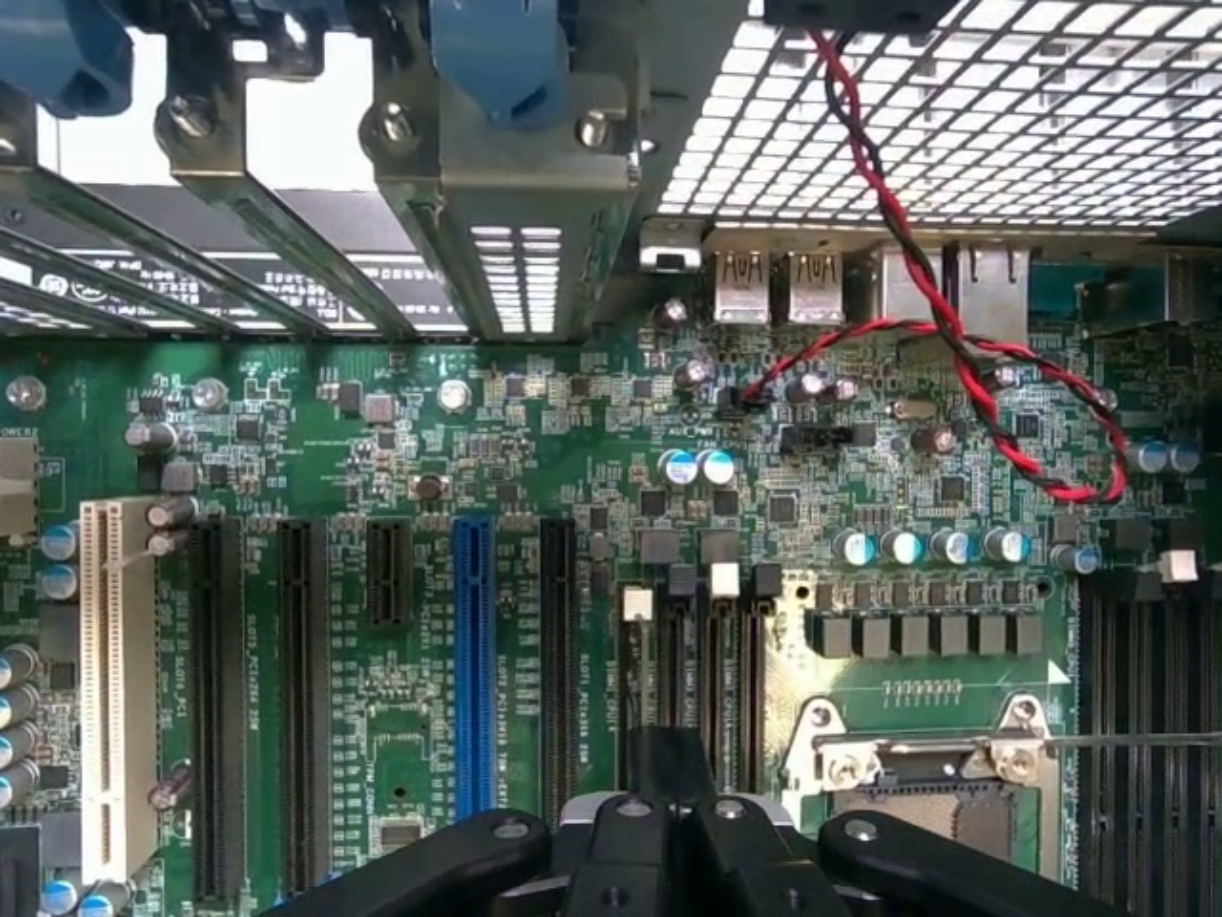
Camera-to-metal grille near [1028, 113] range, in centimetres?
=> 11cm
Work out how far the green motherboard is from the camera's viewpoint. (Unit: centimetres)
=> 18cm
